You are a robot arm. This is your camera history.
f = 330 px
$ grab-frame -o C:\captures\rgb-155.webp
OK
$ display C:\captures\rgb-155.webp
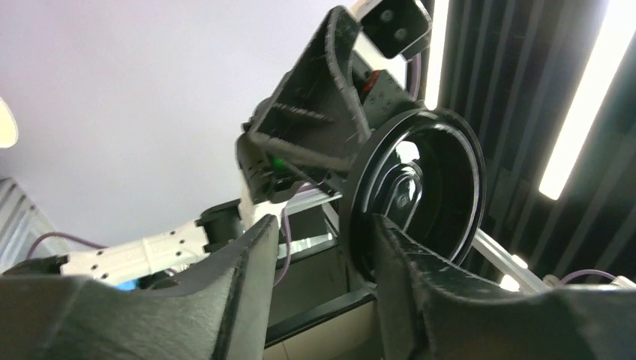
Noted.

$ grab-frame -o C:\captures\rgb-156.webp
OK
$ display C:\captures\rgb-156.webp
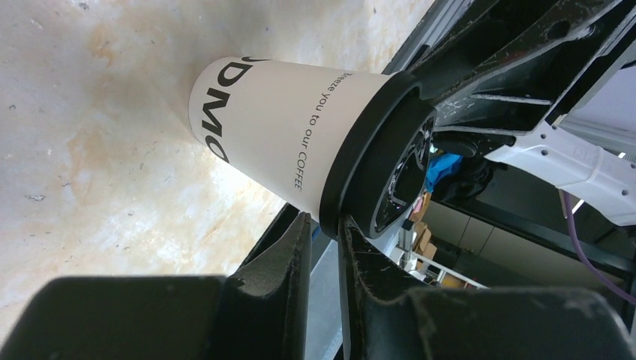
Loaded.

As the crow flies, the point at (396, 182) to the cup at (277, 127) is 6.0 cm.
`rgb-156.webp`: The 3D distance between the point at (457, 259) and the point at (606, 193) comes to 437.3 cm.
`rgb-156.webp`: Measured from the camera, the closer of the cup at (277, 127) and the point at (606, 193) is the cup at (277, 127).
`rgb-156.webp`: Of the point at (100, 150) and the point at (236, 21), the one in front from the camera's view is the point at (100, 150).
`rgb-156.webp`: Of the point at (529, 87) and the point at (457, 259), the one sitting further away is the point at (457, 259).
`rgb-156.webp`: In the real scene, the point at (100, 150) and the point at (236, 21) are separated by 10.5 cm, point to point.
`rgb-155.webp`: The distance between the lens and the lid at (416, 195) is 16.7 cm.
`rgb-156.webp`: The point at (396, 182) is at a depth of 15.1 cm.
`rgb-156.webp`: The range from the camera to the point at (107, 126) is 15.4 cm.
